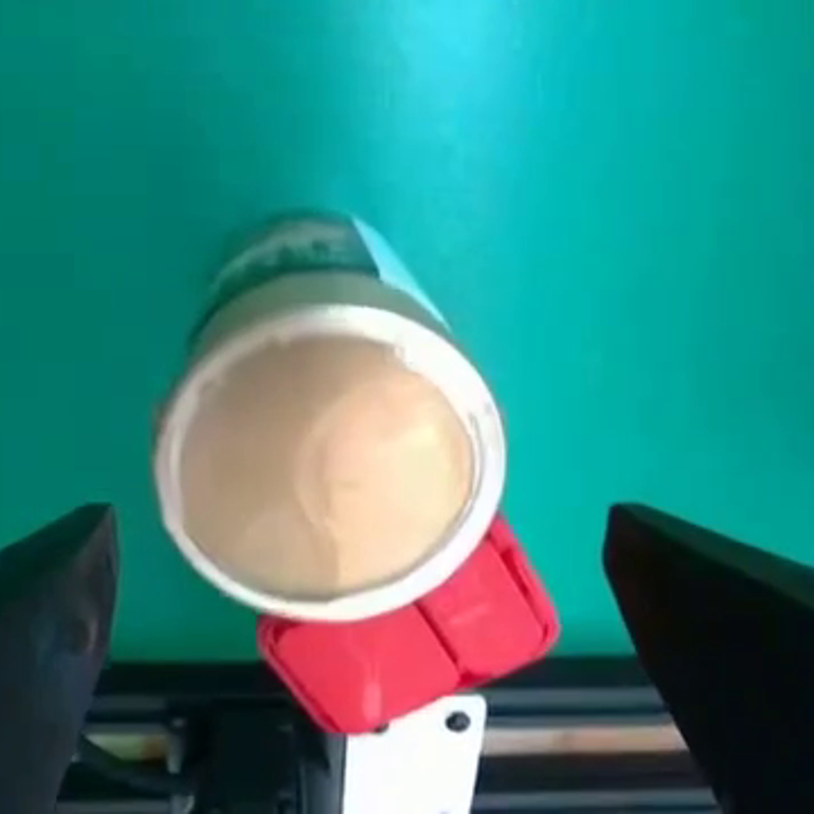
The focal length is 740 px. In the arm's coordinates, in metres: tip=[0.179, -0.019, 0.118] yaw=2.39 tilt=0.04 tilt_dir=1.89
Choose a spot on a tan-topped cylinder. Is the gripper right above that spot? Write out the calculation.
Tan-topped cylinder: pixel (326, 473)
Going straight down, the gripper lands at: (365, 490)
Error right in the image ≈ -0.006 m
Error up in the image ≈ 0.004 m
Image right, in the arm's axes = (cos(yaw), sin(yaw)) = (cos(2.39), sin(2.39)) = (-0.731, 0.683)
Image up, in the arm's axes = (-sin(yaw), cos(yaw)) = (-0.683, -0.731)
Move = error right × image right + error up × image up = -0.006 × (-0.731, 0.683) + 0.004 × (-0.683, -0.731) = (0.002, -0.007) m
Target = tip + move = (0.179, -0.019) + (0.002, -0.007) = (0.181, -0.026) m
Distance to move = √(0.002² + (-0.007)²) = 0.007 m
Lined up (within 0.02 m)? 0.007 < 0.02, so yes
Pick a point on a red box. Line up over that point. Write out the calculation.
Red box: pixel (410, 638)
Going straight down, the gripper lands at: (365, 490)
Error right in the image ≈ 0.016 m
Error up in the image ≈ -0.059 m
Image right, in the arm's axes = (cos(yaw), sin(yaw)) = (cos(2.39), sin(2.39)) = (-0.731, 0.683)
Image up, in the arm's axes = (-sin(yaw), cos(yaw)) = (-0.683, -0.731)
Move = error right × image right + error up × image up = 0.016 × (-0.731, 0.683) + (-0.059) × (-0.683, -0.731) = (0.029, 0.054) m
Target = tip + move = (0.179, -0.019) + (0.029, 0.054) = (0.208, 0.035) m
Distance to move = √(0.029² + 0.054²) = 0.061 m
Lined up already (within 0.02 m)? 0.061 ≥ 0.02, so no
